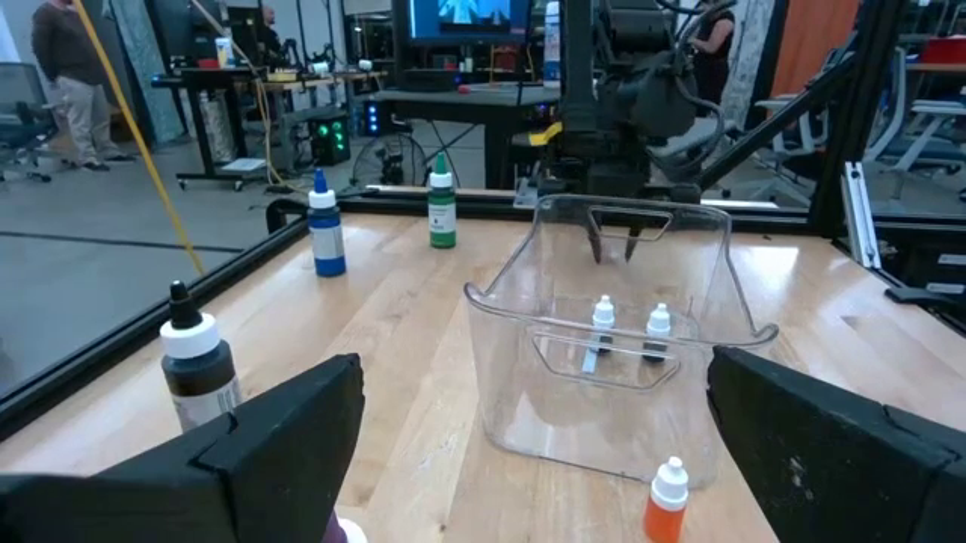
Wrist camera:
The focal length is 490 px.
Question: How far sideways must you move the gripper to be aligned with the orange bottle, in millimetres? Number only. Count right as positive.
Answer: 77

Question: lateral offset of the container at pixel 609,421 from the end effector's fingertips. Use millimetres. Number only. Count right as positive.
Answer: 60

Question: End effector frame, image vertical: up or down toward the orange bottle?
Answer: down

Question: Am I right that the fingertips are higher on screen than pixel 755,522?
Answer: yes

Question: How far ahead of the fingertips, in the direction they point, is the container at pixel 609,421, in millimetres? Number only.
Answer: 140

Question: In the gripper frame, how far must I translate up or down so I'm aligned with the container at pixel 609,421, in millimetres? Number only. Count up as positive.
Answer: -120

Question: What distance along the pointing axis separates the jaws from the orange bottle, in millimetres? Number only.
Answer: 89

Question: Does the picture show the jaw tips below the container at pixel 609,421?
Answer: no

